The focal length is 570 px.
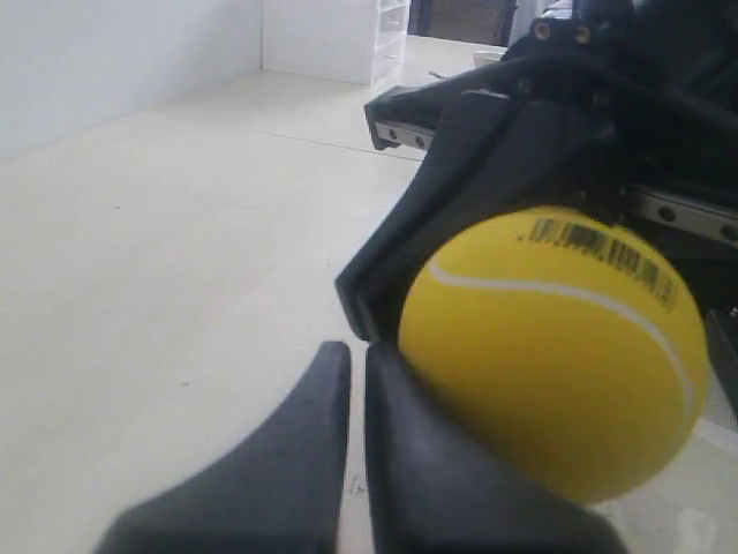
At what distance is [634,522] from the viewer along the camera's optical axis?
0.29 metres

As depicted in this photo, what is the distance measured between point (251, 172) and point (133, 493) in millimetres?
441

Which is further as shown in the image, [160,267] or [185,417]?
[160,267]

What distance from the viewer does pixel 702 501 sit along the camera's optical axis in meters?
0.30

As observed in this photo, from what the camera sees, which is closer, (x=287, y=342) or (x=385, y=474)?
(x=385, y=474)

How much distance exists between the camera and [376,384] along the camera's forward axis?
0.316ft

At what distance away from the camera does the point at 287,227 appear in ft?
1.78

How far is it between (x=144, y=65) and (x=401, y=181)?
42.8cm

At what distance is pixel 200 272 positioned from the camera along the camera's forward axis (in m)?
0.46

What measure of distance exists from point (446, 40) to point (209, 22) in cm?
103.4

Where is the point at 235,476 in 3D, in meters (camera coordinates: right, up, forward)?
(-0.015, -0.026, 0.065)

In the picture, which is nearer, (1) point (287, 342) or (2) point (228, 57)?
(1) point (287, 342)

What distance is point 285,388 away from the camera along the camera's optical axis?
13.75 inches

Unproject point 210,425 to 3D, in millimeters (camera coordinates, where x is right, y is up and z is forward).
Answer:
(-87, -97, 318)

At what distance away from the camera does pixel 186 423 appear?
318 millimetres

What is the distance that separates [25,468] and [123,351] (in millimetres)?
94

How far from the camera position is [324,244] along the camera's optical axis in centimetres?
52.2

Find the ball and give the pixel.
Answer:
(554, 347)
